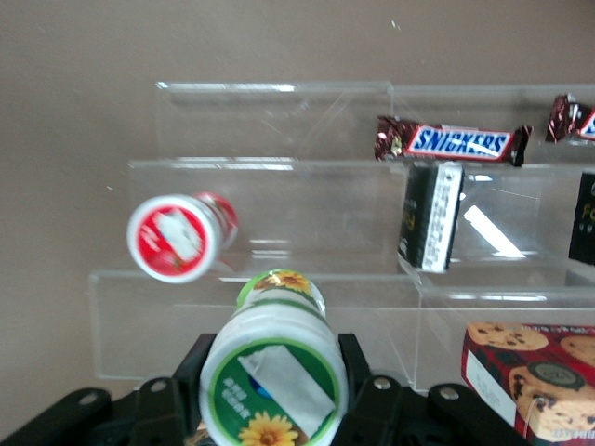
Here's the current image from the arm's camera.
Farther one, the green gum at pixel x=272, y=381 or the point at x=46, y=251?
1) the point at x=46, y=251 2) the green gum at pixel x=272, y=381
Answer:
1
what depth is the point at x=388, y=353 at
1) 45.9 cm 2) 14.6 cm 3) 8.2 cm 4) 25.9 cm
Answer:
4
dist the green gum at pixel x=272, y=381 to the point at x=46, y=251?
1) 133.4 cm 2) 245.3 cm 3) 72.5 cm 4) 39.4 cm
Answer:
4
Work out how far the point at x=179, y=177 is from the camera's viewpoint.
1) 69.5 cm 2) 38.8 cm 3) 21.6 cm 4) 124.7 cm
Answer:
2
